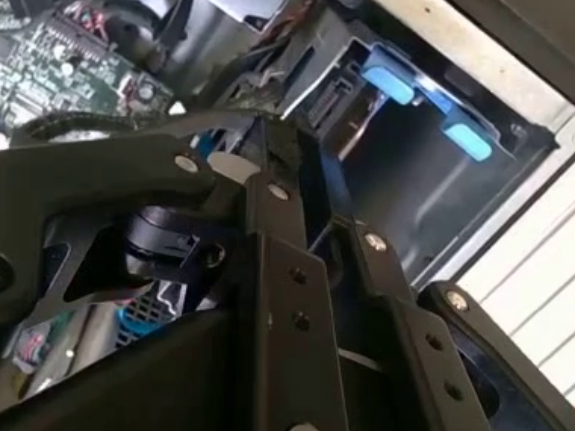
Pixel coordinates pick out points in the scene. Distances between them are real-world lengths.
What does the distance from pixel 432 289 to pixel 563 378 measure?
39.8cm

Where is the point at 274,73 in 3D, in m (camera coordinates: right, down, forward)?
(-0.005, -0.051, 0.211)

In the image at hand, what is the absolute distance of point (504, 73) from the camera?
0.162m

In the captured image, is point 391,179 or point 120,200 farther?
point 391,179

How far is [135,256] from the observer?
10.5 centimetres

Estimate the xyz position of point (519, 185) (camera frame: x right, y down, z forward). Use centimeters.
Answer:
(7.1, -0.9, 18.6)

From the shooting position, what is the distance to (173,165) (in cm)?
10.9

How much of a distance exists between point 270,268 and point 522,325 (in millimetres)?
384

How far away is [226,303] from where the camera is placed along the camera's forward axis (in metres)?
0.095

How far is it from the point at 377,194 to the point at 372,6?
0.321 ft

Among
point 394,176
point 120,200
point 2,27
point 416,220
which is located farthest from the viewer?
point 2,27

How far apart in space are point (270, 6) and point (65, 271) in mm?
155

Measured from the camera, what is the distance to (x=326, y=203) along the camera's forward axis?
138 mm

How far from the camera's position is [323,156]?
0.151 metres

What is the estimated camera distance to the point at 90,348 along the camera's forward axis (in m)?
0.286

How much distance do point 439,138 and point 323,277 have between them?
16.8 cm

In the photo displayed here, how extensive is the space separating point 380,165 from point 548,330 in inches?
9.32

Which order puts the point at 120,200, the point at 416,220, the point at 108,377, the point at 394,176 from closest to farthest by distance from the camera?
the point at 108,377 < the point at 120,200 < the point at 416,220 < the point at 394,176

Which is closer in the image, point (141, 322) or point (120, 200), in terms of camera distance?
point (120, 200)

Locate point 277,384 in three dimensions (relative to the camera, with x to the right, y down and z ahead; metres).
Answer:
(-0.001, 0.020, 0.071)

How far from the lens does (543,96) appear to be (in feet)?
0.547

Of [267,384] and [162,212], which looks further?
[162,212]

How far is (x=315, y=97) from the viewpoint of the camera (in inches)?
7.29
